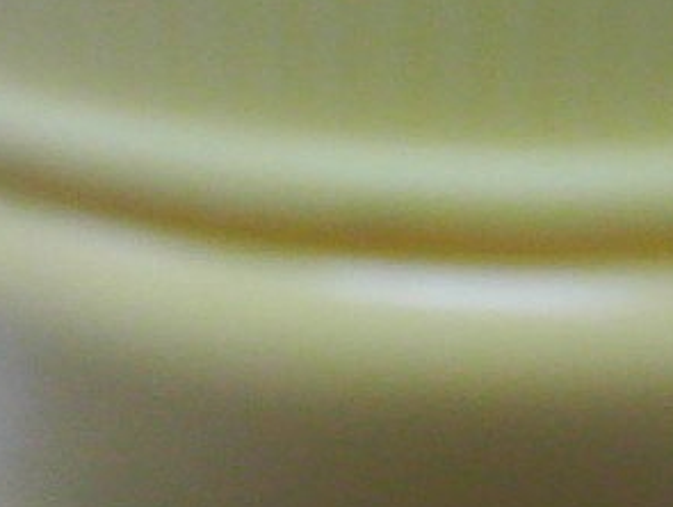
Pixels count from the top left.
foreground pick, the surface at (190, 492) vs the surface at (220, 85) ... the surface at (190, 492)
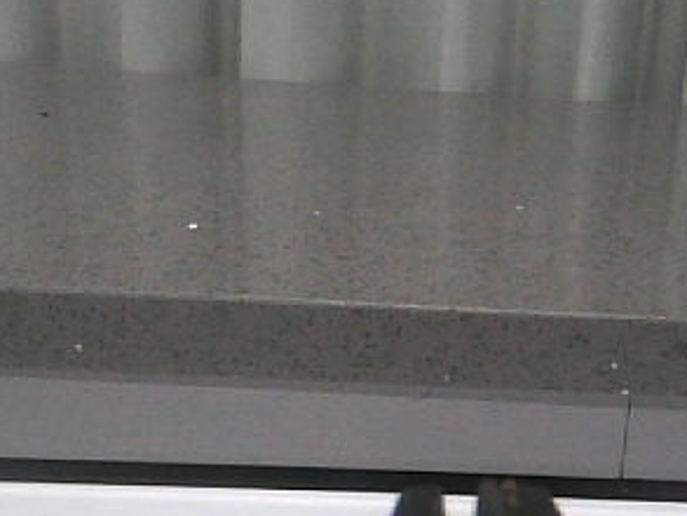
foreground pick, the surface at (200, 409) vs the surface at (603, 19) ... the surface at (200, 409)
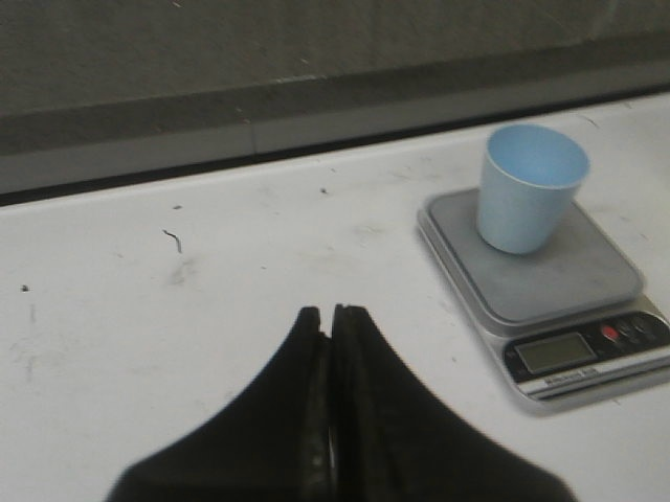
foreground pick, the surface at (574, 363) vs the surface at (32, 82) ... the surface at (574, 363)
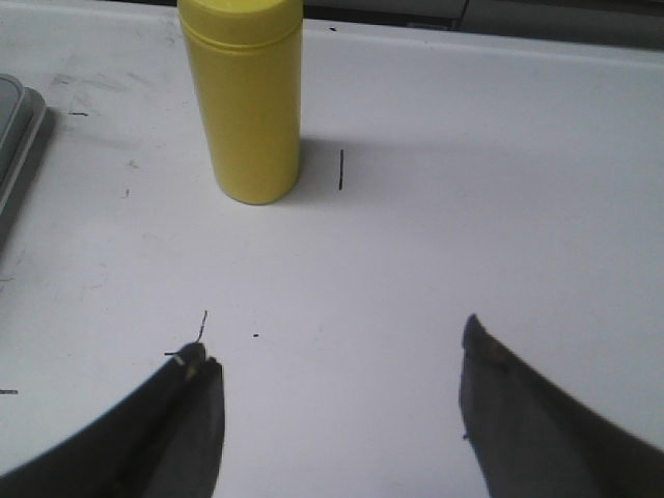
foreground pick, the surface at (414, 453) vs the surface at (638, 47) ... the surface at (414, 453)
